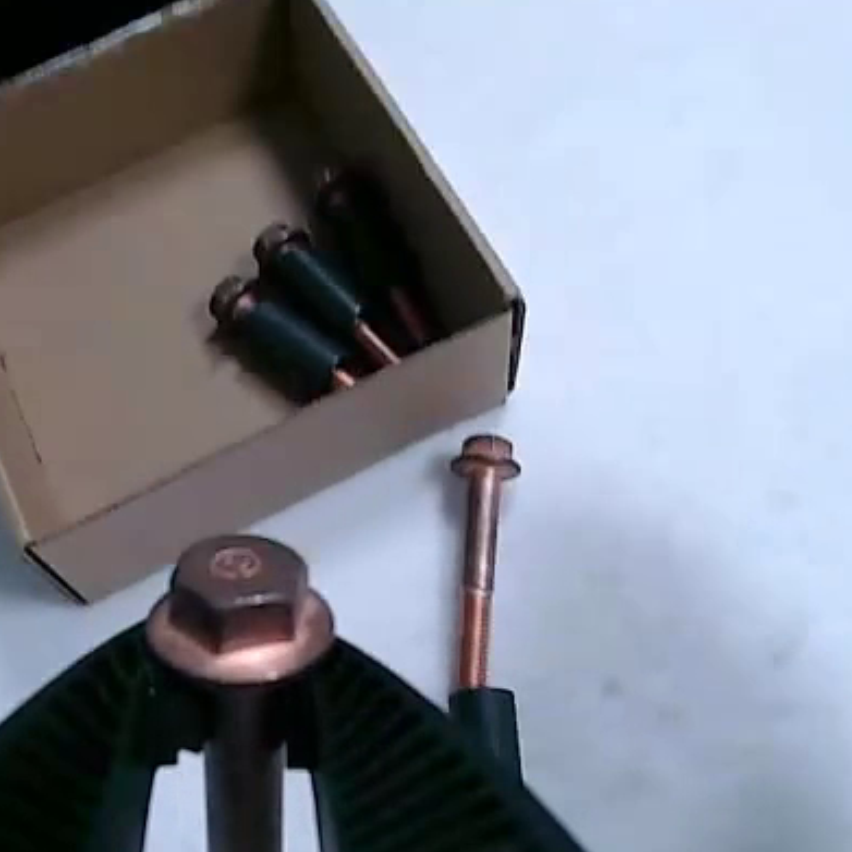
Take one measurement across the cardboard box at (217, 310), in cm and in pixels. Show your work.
Physical span ~ 16.8 cm
Edges: (89, 44), (307, 495)
Apparent span = sqrt((307 - 89)**2 + (495 - 44)**2) = 501 px
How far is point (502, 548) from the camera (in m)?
0.296
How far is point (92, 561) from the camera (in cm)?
28.1
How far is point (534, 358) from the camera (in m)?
0.322
